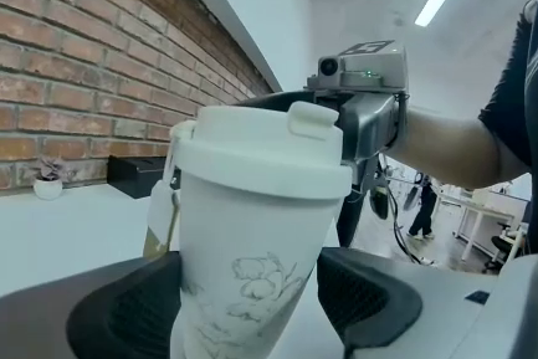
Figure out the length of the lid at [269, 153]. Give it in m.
0.06 m.
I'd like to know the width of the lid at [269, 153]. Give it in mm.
24 mm.
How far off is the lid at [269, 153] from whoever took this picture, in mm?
54 mm.
